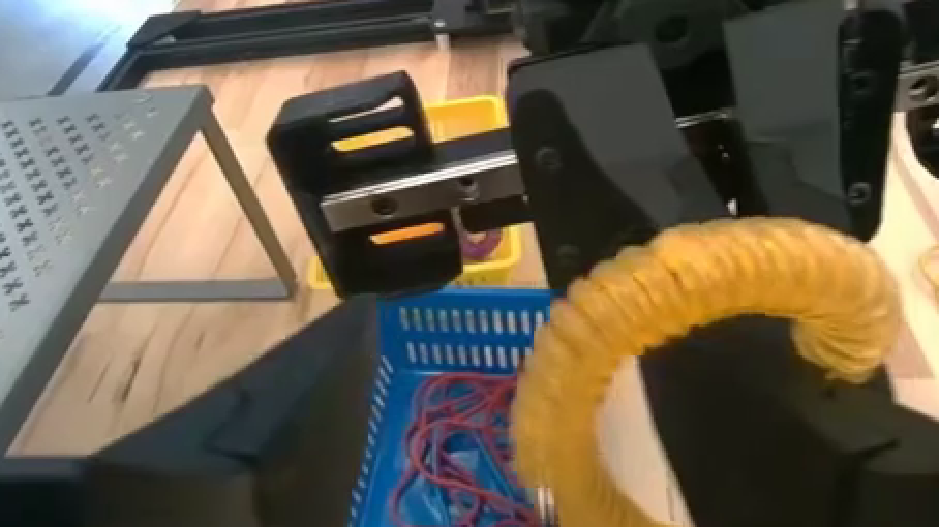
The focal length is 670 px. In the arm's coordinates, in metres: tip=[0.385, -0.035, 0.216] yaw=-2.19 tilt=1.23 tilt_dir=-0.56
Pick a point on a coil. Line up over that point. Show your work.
Coil: pixel (695, 280)
Where the gripper would land: (550, 522)
Offset right in the image: about 0.023 m
Offset up in the image: about -0.018 m (as if seen from straight overhead; perspective puts the point's pixel above the landing spot)
Image right, in the arm's axes = (cos(yaw), sin(yaw)) = (cos(-2.19), sin(-2.19)) = (-0.580, -0.814)
Image up, in the arm's axes = (-sin(yaw), cos(yaw)) = (0.814, -0.580)
Move = offset right * image right + offset up * image up = 0.023 * (-0.580, -0.814) + (-0.018) * (0.814, -0.580) = (-0.028, -0.008) m
Target = tip + move = (0.385, -0.035) + (-0.028, -0.008) = (0.357, -0.043) m
Distance to move = sqrt((-0.028)^2 + (-0.008)^2) = 0.029 m
Already lined up (within 0.02 m)? 0.029 >= 0.02, so no
